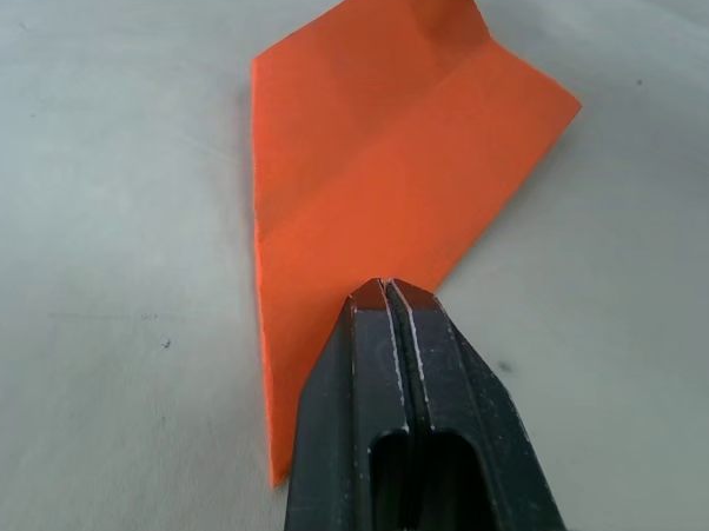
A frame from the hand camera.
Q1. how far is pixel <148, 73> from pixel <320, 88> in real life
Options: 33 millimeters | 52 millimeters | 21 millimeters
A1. 52 millimeters

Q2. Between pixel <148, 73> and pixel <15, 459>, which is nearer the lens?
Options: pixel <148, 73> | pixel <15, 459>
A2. pixel <15, 459>

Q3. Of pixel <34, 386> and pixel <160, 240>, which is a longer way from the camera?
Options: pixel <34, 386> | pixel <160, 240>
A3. pixel <160, 240>

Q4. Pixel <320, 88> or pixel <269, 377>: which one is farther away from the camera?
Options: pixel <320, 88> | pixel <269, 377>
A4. pixel <320, 88>

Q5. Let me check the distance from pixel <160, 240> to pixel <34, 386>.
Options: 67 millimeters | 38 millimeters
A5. 38 millimeters

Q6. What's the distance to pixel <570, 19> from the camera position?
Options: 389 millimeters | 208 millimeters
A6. 208 millimeters

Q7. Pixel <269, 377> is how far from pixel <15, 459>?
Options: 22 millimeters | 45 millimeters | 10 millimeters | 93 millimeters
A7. 45 millimeters

